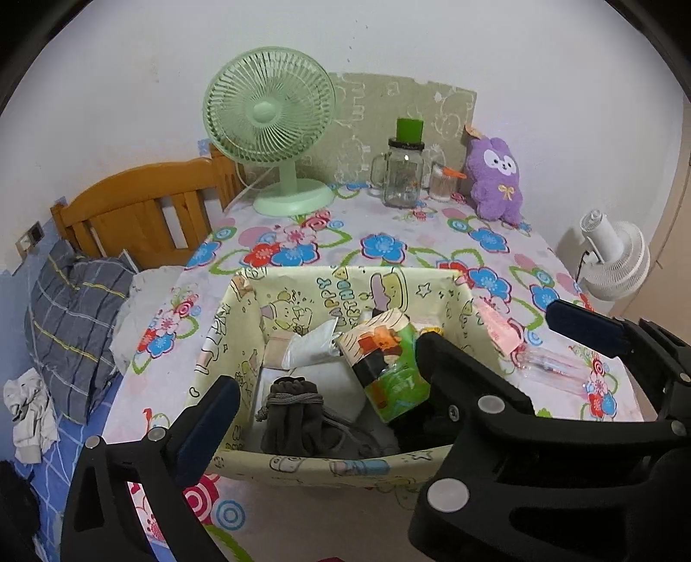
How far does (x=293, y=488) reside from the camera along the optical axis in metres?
0.172

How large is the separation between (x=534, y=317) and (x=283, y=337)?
32.8 cm

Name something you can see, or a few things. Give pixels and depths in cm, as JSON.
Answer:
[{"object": "white packet", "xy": [309, 348], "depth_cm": 22.4}, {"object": "dark drawstring pouch", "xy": [293, 410], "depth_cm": 16.3}, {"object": "green desk fan", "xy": [271, 126], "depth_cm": 32.3}, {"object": "green tissue pack", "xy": [388, 368], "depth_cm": 17.8}, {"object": "purple plush bunny", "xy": [496, 179], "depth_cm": 46.6}, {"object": "pale yellow cartoon-print fabric basket", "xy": [242, 320], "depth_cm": 20.4}]

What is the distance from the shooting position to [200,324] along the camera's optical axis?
292mm

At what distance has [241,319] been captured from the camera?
20.2 cm

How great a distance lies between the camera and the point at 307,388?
174 mm

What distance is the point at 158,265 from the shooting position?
739mm

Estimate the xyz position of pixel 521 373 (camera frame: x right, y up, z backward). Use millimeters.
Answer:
(195, -80, -248)

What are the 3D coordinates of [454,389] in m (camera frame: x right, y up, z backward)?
(0.031, -0.026, -0.071)

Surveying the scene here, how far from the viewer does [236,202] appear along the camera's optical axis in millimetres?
543

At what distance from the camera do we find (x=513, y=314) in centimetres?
31.0

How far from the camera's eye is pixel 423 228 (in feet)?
1.510

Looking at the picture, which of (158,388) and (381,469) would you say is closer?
(381,469)

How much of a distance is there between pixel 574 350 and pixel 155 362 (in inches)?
21.20

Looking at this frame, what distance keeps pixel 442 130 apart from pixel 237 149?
45.8 centimetres

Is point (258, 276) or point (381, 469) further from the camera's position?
point (258, 276)

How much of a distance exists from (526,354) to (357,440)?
0.224 m

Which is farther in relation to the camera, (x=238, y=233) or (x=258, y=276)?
(x=238, y=233)
